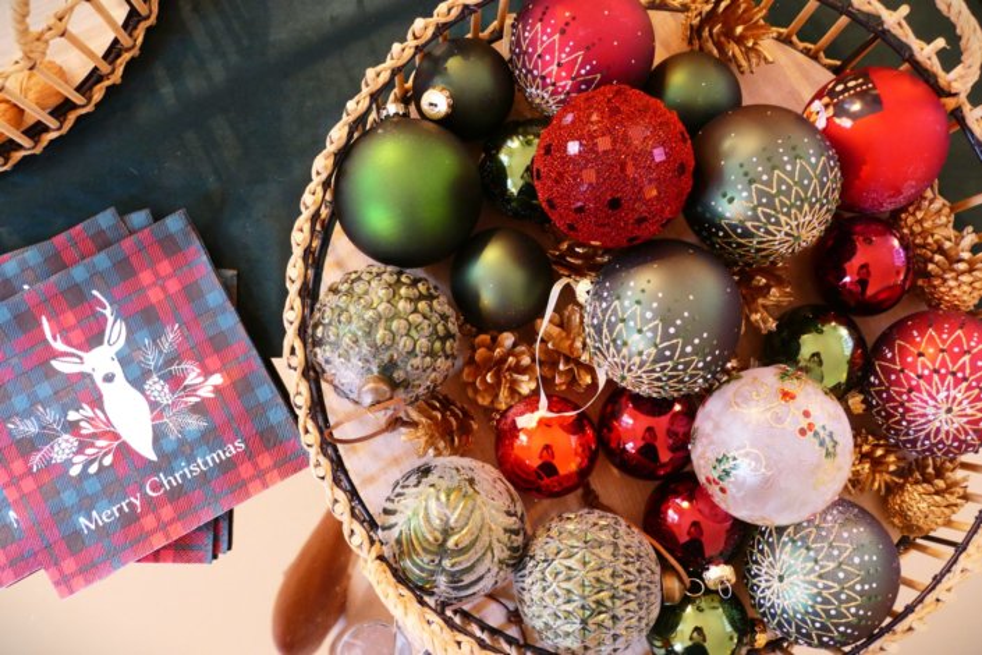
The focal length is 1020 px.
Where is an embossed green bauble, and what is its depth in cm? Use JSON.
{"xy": [453, 527], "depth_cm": 50.9}
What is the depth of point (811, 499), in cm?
51.2
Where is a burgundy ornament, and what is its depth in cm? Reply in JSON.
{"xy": [546, 448], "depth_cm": 55.4}
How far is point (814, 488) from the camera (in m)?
0.509
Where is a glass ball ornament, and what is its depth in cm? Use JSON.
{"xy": [772, 446], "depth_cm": 50.9}
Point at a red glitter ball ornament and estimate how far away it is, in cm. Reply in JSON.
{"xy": [613, 167], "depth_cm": 47.9}
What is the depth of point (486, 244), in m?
0.552
